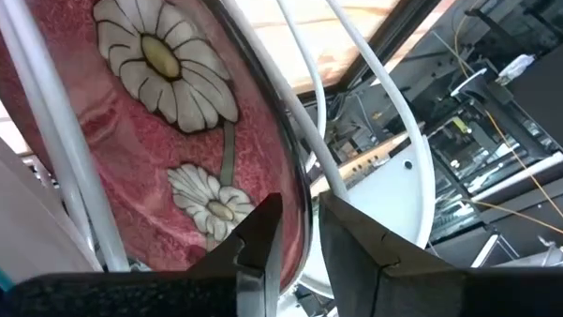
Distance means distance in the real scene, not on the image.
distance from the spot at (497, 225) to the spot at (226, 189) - 4.8 m.
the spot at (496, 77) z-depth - 3.2 m.
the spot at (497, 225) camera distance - 4.0 m.
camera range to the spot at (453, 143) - 3.8 m.
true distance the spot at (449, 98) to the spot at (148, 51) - 4.3 m.
